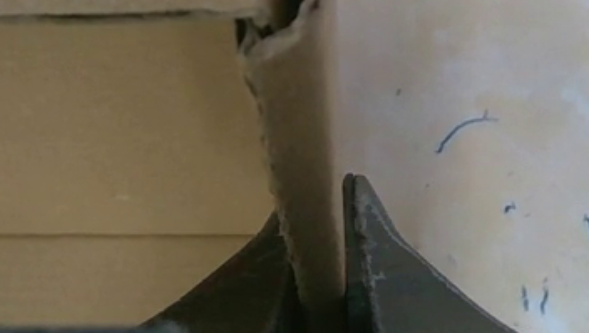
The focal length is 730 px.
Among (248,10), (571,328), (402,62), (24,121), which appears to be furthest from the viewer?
(402,62)

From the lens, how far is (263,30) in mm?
62

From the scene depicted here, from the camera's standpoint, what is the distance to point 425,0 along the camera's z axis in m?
0.230

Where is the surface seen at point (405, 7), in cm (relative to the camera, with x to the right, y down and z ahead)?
(3.7, -5.2, 23.1)

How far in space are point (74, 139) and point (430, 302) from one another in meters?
0.124

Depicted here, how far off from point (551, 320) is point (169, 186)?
0.377 feet

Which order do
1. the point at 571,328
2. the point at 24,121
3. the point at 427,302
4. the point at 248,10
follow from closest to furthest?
1. the point at 248,10
2. the point at 427,302
3. the point at 24,121
4. the point at 571,328

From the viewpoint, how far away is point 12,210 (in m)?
0.218

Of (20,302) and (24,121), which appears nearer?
(24,121)

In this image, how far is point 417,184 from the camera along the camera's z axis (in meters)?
0.224

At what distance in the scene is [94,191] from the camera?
20.8cm

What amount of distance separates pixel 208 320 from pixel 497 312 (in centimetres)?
15.2

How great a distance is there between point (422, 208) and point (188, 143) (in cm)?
7.9

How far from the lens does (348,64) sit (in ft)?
0.771

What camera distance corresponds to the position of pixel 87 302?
23.0 cm

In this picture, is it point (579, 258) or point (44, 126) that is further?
point (579, 258)

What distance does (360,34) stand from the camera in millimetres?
235

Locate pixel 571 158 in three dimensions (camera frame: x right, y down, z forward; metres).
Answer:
(0.083, -0.002, 0.211)

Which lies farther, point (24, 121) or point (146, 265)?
point (146, 265)

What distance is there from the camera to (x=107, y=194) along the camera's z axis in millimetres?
209

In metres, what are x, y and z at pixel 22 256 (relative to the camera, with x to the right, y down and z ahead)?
(-0.083, 0.027, 0.234)

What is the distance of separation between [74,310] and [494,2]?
0.161 metres

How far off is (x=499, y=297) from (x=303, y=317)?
0.481 ft
